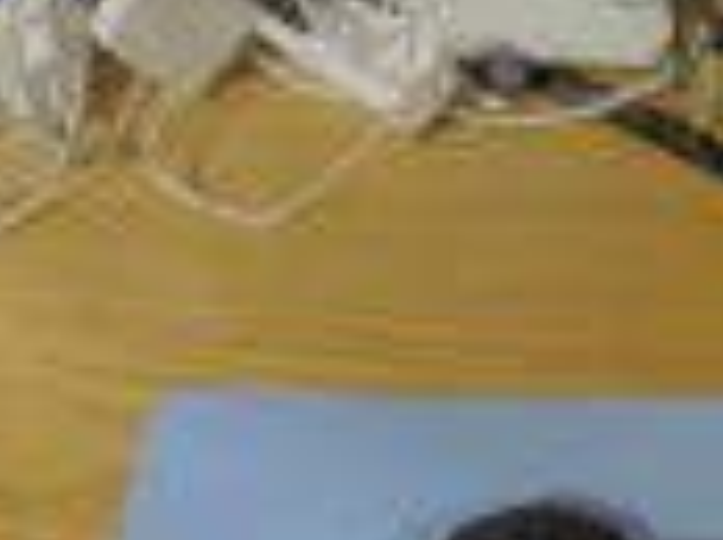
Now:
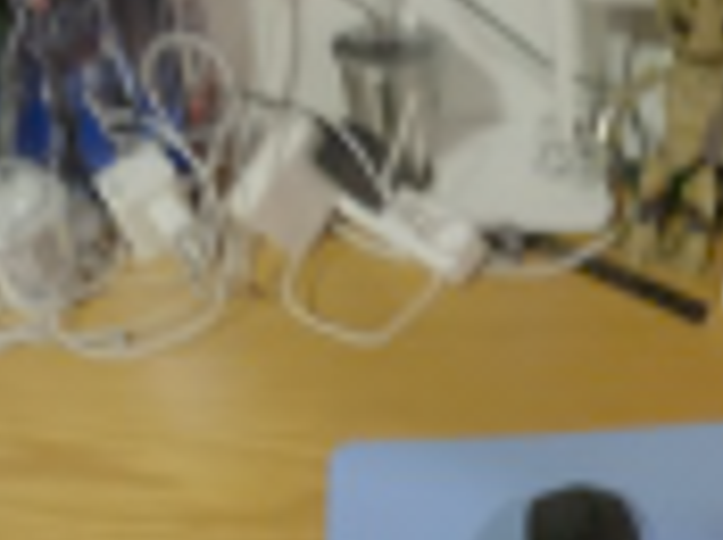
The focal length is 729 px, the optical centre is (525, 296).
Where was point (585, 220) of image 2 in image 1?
[629, 50]
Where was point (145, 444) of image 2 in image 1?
out of view
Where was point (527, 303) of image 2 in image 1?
[522, 168]
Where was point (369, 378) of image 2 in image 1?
[244, 280]
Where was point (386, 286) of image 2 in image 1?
[312, 139]
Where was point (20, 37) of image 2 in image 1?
out of view
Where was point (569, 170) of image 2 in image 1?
out of view
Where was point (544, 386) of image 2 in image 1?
[527, 308]
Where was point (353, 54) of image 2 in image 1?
out of view
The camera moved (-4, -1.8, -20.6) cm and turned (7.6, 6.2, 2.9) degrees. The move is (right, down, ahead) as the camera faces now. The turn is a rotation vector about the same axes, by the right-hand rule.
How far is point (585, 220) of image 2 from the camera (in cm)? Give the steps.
Same point in image 1: (629, 50)
Lens distortion: too large to triangulate
Depth ≈ 57.4 cm
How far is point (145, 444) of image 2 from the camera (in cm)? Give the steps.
Same point in image 1: out of view, so can't triangulate
Depth ≈ 41.4 cm
